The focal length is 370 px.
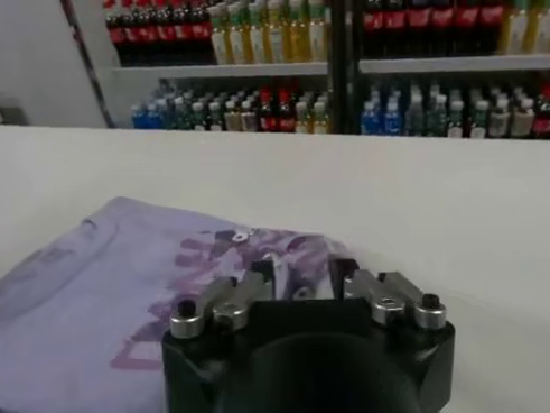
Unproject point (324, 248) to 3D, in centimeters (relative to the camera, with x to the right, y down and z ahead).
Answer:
(4.5, 3.8, 33.2)

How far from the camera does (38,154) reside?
638 millimetres

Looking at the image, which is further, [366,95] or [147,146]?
[366,95]

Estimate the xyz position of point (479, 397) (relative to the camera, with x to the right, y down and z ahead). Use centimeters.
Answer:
(12.4, 11.6, 21.1)

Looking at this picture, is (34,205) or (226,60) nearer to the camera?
(34,205)

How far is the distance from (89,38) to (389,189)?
1470 mm

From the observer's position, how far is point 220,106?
5.063 ft

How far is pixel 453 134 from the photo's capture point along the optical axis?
1.263 metres

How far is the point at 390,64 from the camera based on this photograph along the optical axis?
3.943 ft

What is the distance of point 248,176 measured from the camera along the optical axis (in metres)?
0.481

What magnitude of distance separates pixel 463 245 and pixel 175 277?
0.262 meters

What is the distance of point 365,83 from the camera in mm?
1459

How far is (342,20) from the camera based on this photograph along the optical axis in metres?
1.126

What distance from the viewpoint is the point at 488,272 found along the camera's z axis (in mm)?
292

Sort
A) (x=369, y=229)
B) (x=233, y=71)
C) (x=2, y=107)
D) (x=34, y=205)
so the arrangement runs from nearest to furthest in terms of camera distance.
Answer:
1. (x=369, y=229)
2. (x=34, y=205)
3. (x=233, y=71)
4. (x=2, y=107)

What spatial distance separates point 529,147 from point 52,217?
0.600m

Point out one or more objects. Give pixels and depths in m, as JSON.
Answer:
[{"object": "shirt", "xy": [93, 281], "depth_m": 0.352}]

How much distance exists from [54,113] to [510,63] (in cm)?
265.3
